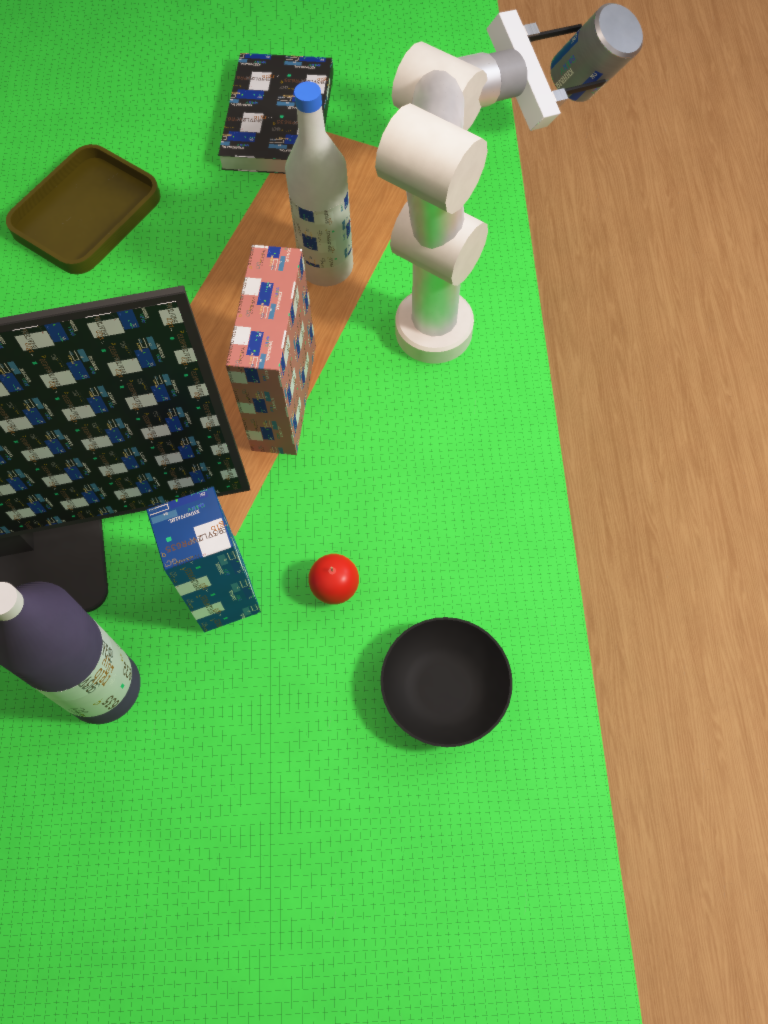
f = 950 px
which farther the box at (x=203, y=559) or the bowl at (x=446, y=682): The bowl.
the tray at (x=83, y=208) camera range: 138.9cm.
relative depth pixel (x=367, y=220) wrt pixel (x=519, y=553): 21.5cm.
direct distance the box at (x=203, y=559)–the can at (x=597, y=50): 81.3cm.
larger camera distance pixel (x=280, y=405) or pixel (x=322, y=368): Pixel (x=322, y=368).
closest between pixel (x=455, y=790) and pixel (x=123, y=338): Pixel (x=123, y=338).
the can at (x=597, y=50) camera range: 120.1cm.
pixel (x=119, y=709) depth (from camera): 106.6cm.
